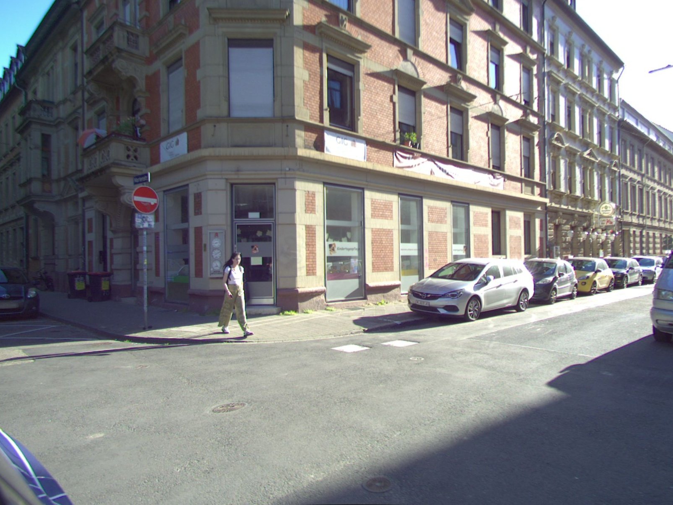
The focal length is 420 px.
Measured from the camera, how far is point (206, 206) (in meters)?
11.2

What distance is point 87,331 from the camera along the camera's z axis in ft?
32.4

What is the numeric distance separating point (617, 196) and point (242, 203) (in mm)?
28313

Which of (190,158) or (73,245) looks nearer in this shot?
(190,158)

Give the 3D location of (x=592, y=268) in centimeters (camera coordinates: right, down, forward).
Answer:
(1069, 64, 1699)

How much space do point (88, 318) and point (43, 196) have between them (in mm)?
12683

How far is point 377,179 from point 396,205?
1.17 meters

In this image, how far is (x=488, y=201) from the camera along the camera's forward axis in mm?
17812

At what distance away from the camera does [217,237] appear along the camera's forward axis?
11.2m

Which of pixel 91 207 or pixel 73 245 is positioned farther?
pixel 73 245

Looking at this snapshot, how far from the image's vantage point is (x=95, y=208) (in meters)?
15.1

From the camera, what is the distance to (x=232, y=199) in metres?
11.5

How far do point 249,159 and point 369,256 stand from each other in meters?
4.57

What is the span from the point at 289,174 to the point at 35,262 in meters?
20.5

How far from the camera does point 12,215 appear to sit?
2835cm

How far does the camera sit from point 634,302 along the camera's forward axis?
11883 mm

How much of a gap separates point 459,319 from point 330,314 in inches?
124

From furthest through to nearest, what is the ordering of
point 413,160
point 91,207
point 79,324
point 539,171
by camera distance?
point 539,171, point 91,207, point 413,160, point 79,324

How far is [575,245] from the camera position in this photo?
80.6 ft

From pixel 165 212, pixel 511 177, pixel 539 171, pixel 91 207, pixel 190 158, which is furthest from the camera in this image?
pixel 539 171

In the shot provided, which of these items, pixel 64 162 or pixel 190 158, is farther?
pixel 64 162

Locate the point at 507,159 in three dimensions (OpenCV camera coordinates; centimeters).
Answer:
(795, -419, 1907)

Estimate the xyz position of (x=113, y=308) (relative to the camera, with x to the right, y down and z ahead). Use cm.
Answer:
(-677, 165, 1313)
